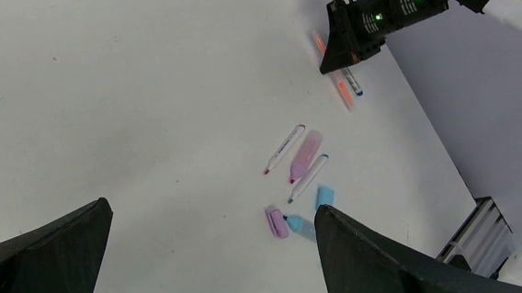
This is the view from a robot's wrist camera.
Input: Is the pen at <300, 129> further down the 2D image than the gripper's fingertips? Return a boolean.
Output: False.
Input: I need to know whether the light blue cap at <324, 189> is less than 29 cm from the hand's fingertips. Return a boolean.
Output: False
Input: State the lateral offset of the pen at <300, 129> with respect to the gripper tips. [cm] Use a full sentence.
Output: The left/right displacement of the pen at <300, 129> relative to the tool tip is 11.7 cm to the right.
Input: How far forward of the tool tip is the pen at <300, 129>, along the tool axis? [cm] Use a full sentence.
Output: The along-axis distance from the fingertips to the pen at <300, 129> works out to 33.1 cm.
